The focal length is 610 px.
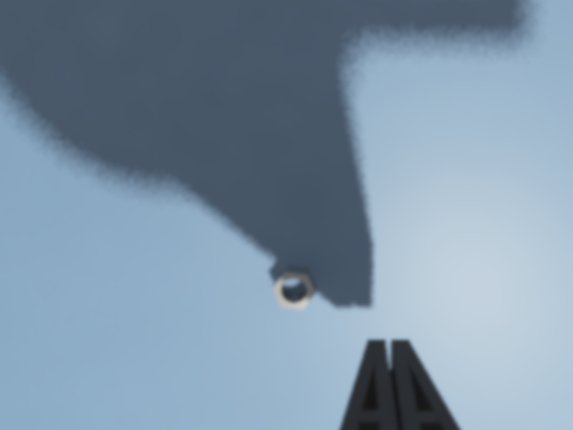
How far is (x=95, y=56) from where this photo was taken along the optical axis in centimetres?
14.5

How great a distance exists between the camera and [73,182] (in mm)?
157

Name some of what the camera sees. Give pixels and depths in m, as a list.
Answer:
- nut (289,297): 0.159 m

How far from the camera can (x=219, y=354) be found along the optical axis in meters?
0.169

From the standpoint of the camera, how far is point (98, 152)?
153mm
